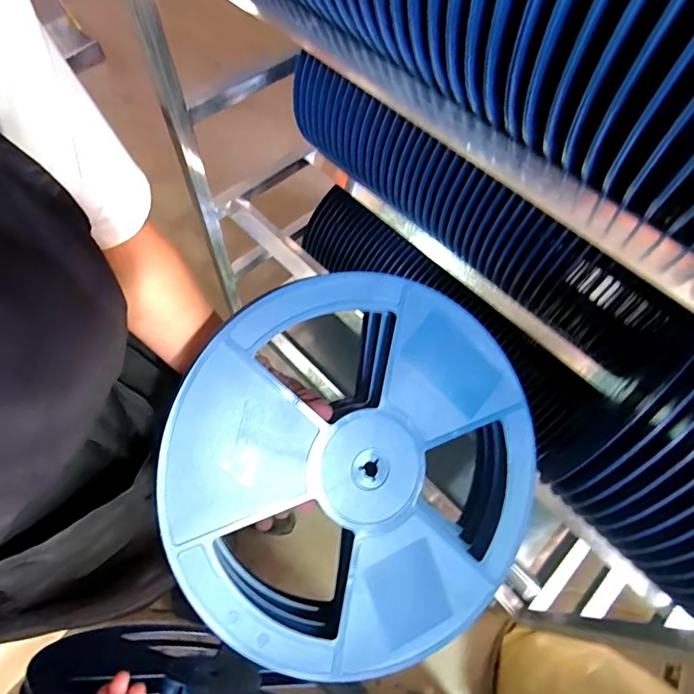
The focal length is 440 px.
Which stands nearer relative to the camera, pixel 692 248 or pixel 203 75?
pixel 692 248

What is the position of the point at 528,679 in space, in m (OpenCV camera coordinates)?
(0.359, 0.658, 0.879)

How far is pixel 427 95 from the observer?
389mm

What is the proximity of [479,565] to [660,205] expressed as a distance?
1.047ft

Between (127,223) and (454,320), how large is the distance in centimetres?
28.0

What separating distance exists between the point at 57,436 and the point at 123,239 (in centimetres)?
15.3

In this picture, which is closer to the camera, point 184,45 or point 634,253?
point 634,253

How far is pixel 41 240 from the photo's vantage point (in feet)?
0.728

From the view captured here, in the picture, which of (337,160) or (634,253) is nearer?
(634,253)

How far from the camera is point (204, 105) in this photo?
2.254 ft

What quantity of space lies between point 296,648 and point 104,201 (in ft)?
1.171

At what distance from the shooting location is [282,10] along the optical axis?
0.476 m

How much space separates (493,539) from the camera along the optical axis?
40.2 centimetres

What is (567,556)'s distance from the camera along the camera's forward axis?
913mm

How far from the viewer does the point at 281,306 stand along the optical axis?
35.6cm

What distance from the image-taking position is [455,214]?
0.726 metres

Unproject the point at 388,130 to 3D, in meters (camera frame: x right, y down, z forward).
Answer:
(0.065, -0.344, 0.718)

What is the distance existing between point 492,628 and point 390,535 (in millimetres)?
946

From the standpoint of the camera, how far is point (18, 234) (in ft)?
0.679

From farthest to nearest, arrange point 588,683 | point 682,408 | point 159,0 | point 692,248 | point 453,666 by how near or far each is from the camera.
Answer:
point 453,666 > point 588,683 > point 159,0 > point 682,408 > point 692,248

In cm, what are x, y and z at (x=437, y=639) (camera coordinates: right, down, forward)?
(7.7, 25.0, 37.8)

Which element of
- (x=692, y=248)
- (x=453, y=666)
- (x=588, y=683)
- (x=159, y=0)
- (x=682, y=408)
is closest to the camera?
(x=692, y=248)

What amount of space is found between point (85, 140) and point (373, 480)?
0.318 metres
